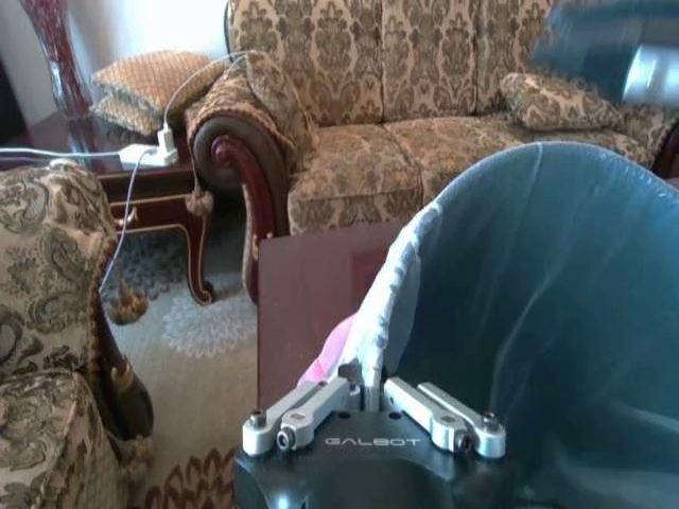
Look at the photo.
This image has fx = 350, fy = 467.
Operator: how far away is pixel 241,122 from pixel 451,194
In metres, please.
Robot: 1.03
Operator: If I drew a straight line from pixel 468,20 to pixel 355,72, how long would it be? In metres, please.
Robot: 0.59
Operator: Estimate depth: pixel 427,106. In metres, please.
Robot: 1.73
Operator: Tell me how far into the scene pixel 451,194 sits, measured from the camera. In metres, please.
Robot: 0.21
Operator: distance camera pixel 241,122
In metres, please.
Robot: 1.11
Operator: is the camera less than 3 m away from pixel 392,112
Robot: Yes.
